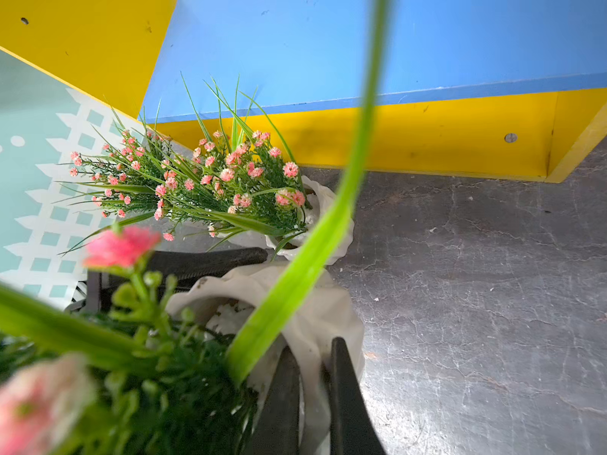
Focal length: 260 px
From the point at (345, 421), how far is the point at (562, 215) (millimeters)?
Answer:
279 millimeters
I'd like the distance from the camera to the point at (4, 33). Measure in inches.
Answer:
10.6 inches
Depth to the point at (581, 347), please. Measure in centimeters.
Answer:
20.4 centimeters
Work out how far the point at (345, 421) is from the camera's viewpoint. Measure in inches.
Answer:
2.5 inches
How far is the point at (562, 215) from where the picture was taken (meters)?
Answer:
0.224 meters
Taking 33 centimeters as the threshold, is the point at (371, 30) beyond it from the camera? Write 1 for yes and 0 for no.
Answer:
0
